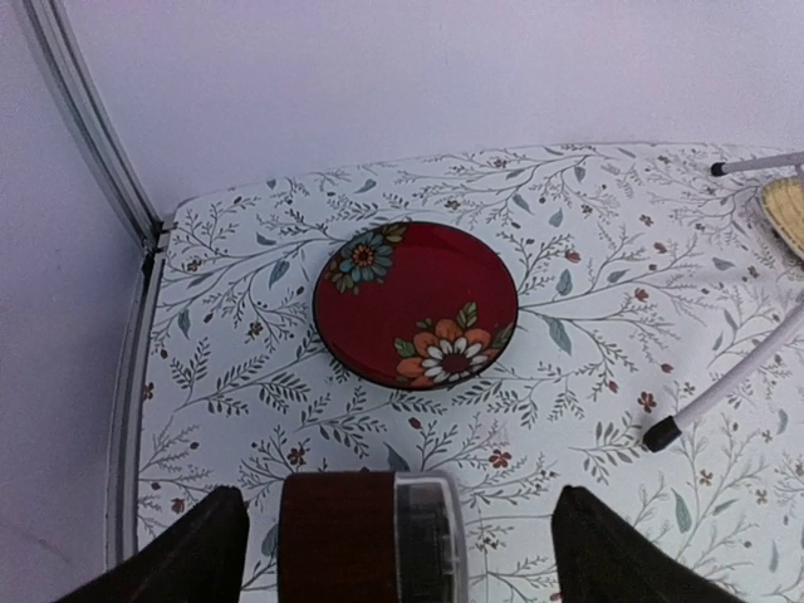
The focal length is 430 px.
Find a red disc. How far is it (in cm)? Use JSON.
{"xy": [415, 304], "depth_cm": 33.9}
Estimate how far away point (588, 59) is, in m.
0.387
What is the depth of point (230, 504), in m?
0.089
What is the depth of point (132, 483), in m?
0.264
